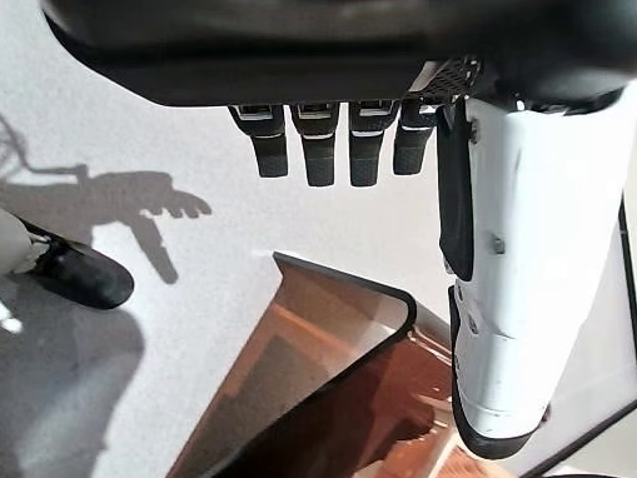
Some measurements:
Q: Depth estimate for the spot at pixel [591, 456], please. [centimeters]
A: About 107.3 cm from the camera.
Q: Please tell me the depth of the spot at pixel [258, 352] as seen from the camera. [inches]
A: The depth is 24.9 in.
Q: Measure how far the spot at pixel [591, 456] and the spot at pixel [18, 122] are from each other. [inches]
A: Estimated: 55.4 in.
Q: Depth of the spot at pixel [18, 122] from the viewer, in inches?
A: Around 19.3 in.
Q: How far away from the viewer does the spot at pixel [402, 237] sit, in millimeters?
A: Its depth is about 820 mm.
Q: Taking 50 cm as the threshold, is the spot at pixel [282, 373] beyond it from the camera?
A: yes
